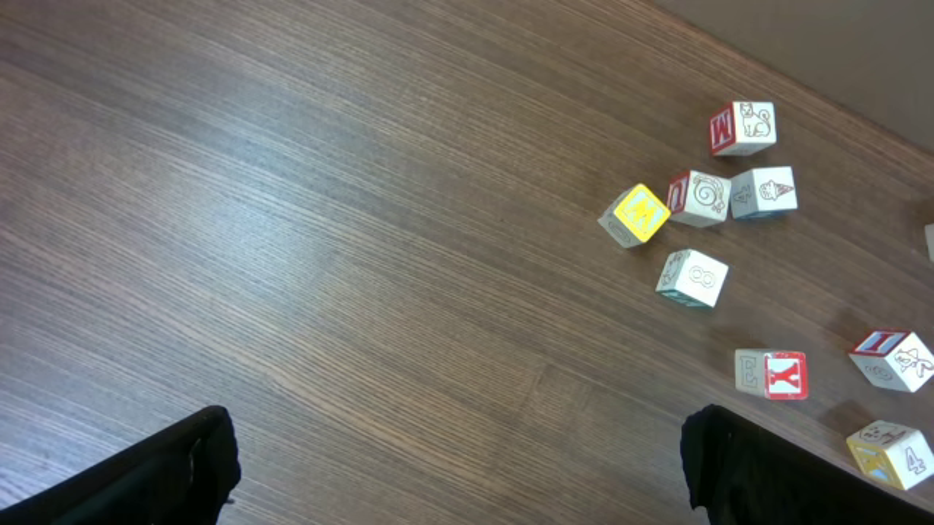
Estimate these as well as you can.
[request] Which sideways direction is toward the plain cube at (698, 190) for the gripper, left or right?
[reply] Right
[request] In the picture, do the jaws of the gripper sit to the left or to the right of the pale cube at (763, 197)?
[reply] Left
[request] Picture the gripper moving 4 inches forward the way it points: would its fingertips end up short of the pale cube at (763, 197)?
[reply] Yes
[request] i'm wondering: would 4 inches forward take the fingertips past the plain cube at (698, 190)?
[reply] No
